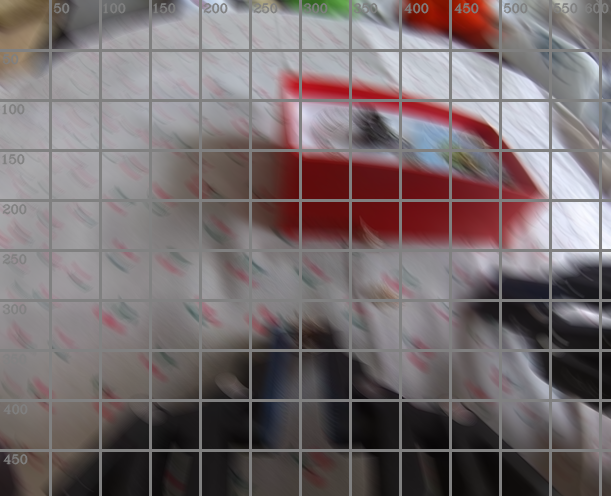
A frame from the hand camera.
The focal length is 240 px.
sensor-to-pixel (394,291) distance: 6 in
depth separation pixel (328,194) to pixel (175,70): 5 in
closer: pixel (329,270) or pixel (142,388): pixel (142,388)
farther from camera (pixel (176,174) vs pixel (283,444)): pixel (176,174)
